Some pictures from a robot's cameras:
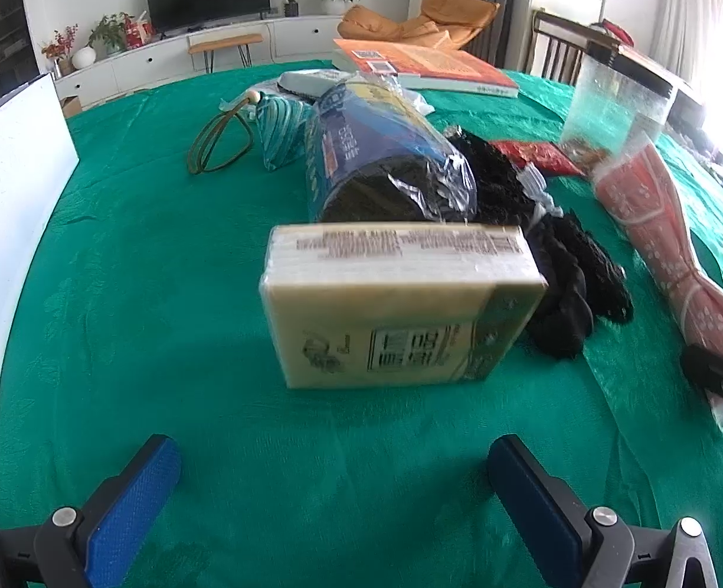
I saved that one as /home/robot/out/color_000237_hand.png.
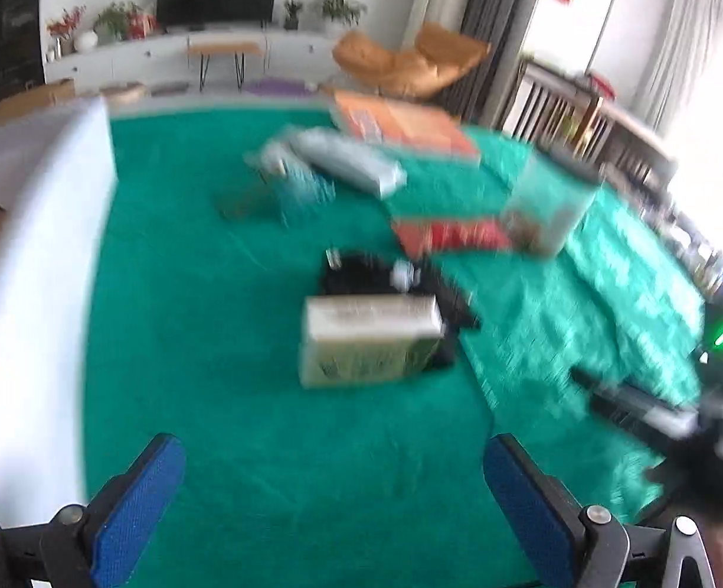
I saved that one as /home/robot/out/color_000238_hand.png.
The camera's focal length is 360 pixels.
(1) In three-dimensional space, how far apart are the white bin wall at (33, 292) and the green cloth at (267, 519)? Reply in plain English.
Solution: The real-world distance between the white bin wall at (33, 292) and the green cloth at (267, 519) is approximately 17.0 centimetres.
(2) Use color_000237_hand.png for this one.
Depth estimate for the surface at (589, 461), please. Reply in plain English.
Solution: From where the picture was taken, the surface at (589, 461) is about 10.6 centimetres away.
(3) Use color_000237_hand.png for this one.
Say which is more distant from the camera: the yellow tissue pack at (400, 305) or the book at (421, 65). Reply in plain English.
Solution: When the yellow tissue pack at (400, 305) and the book at (421, 65) are compared by camera distance, the farther is the book.
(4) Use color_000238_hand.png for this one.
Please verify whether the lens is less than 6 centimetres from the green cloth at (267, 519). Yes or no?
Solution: no
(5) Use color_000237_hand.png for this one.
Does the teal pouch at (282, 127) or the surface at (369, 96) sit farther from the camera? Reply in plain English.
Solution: Checking the teal pouch at (282, 127) against the surface at (369, 96), the farther from the camera turns out to be the teal pouch at (282, 127).
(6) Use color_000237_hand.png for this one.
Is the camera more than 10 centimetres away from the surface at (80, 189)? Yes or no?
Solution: yes
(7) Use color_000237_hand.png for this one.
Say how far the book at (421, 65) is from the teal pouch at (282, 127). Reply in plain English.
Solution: The estimated distance from the teal pouch at (282, 127) to the book at (421, 65) is 26.1 centimetres.
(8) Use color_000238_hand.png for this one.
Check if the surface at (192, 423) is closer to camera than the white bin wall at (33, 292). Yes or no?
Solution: no
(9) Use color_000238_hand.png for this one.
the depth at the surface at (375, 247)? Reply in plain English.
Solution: In camera coordinates, the surface at (375, 247) has a depth of 32.8 centimetres.
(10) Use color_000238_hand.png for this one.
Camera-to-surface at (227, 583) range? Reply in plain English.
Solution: The estimated depth of the surface at (227, 583) from the camera is 12.9 centimetres.
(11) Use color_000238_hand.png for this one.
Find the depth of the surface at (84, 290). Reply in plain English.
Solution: Measured from the camera, the surface at (84, 290) is 21.0 centimetres away.
